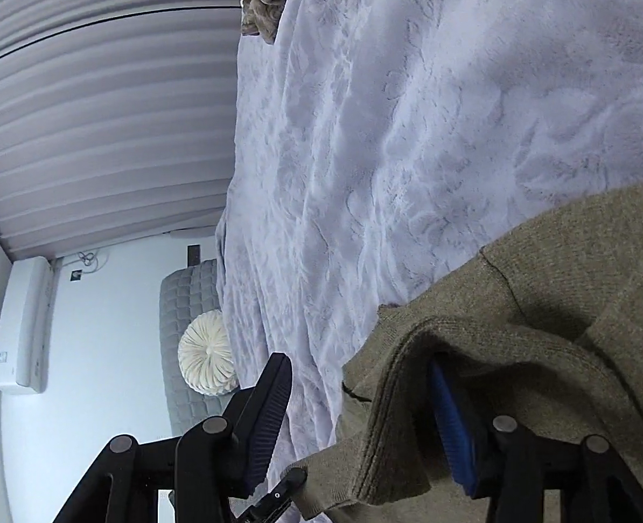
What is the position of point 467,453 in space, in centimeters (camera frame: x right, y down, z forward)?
(3.5, 4.8, 6.7)

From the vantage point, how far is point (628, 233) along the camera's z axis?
0.229 feet

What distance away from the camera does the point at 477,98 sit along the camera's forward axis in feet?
0.385

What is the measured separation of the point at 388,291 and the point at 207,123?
5.249ft

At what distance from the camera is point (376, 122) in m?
0.205

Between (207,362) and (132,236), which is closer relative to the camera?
(207,362)

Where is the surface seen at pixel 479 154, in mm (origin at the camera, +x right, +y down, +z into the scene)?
(68, -48, 129)

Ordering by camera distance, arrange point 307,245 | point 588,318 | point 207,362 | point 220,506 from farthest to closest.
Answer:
point 207,362 > point 307,245 > point 588,318 > point 220,506

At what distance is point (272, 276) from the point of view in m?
0.755

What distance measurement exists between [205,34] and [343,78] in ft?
4.216

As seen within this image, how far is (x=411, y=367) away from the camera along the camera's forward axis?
0.359 feet

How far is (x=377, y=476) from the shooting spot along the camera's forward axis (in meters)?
0.111

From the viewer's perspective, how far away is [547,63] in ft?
0.268

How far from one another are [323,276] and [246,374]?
87.4cm

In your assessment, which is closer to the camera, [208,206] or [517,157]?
[517,157]

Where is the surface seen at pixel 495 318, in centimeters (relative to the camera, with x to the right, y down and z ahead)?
(7.8, 2.5, 13.3)

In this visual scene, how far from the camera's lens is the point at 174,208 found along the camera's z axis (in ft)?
6.490

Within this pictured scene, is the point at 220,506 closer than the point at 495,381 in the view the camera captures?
Yes

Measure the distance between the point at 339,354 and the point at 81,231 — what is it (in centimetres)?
224.0

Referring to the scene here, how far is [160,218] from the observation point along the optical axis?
201.2cm

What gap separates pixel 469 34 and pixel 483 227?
0.089 metres

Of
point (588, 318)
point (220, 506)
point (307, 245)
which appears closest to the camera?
point (220, 506)

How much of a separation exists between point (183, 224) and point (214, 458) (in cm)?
227.5
